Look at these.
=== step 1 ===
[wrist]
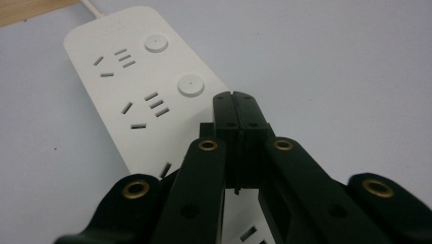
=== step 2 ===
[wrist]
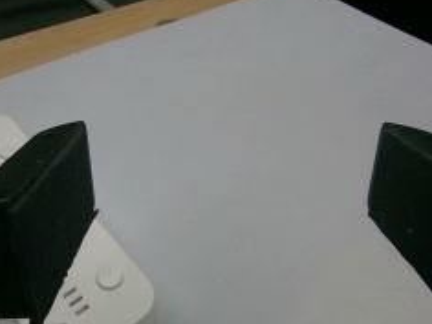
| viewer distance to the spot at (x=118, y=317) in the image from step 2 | 0.213 m. |
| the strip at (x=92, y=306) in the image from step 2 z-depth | 0.215 m. |
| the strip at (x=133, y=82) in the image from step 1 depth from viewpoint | 0.130 m. |
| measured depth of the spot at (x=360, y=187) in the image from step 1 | 0.060 m. |
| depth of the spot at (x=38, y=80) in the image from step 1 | 0.170 m. |
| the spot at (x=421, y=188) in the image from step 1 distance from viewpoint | 0.132 m. |
